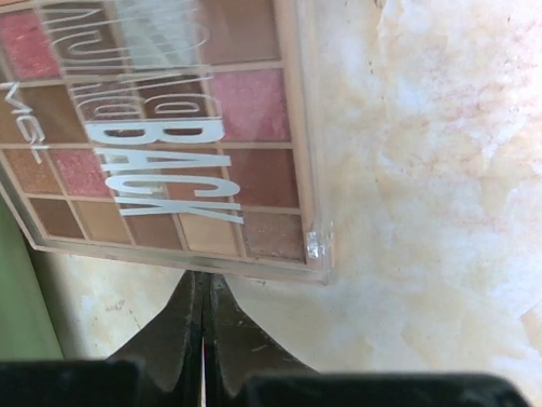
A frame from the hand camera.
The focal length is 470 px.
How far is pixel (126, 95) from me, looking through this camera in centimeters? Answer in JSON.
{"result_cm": 11.8}
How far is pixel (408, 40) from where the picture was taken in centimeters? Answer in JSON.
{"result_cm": 11.7}
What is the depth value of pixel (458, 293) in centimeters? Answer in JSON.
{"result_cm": 12.8}
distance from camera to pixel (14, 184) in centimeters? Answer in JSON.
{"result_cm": 14.0}
